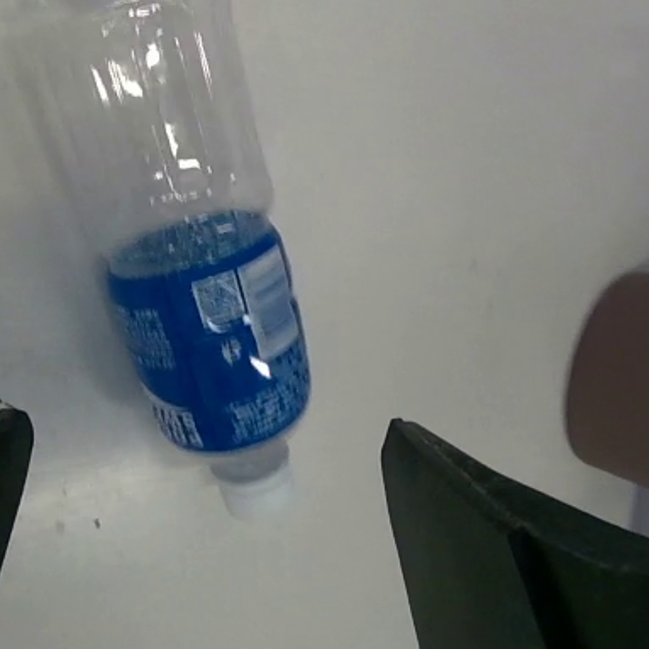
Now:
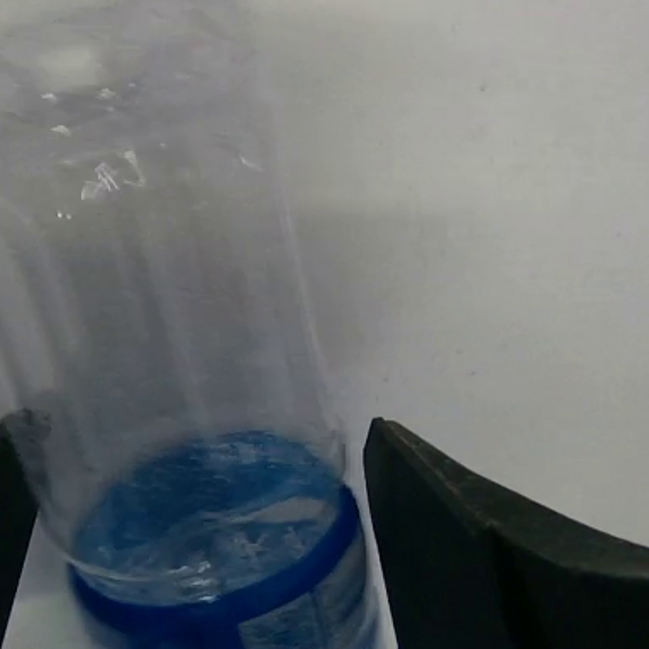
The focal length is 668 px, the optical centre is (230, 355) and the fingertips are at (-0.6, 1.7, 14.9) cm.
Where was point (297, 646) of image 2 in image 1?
[227, 304]
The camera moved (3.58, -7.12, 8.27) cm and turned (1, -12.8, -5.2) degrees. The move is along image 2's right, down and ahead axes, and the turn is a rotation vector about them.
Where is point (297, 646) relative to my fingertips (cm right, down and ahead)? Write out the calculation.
Match in image 1: (227, 304)
Lens distortion: small
Corrected for the turn = (227, 304) rotated by (-1, 12.8, 5.2) degrees = (383, 321)
Disparity in y = 321 - 646 = -325 px
Pixels from centre = 321 - 355 = -34 px
Depth = (focal length × move down - pixels from centre × move ahead) / disparity = (668 × (-7.12) - (-34) × 8.27) / (-325) = (-4756.16 - (-281.18)) / (-325) = -4474.98 / (-325) = 13.8 cm
Right of the camera = (x - centre x) × depth / focal length = (297 - 230) × 13.8 / 668 = 1.4 cm
Down from the camera = (y - centre y) × depth / focal length = (646 - 355) × 13.8 / 668 = 6.0 cm
Offset = (right, down, depth) - fingertips = (1.4, 6.0, 13.8) - (-0.6, 1.7, 14.9) = (2.0, 4.3, -1.1) cm
Between the fingers? no
